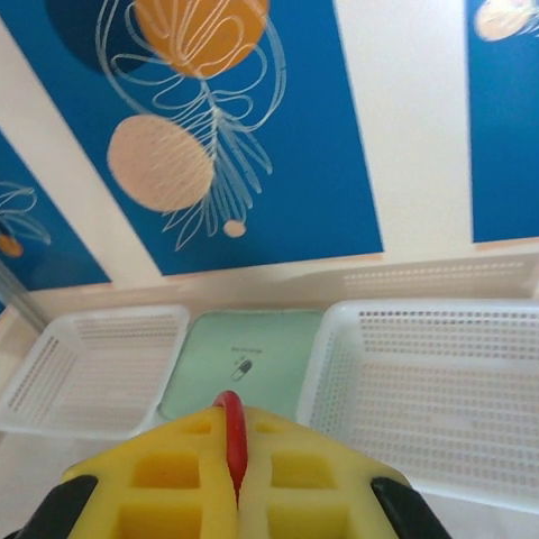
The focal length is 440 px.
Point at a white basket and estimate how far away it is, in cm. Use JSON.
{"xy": [463, 393], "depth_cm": 61.1}
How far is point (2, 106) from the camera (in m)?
0.67
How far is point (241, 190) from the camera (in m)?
0.68
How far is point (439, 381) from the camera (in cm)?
63.5
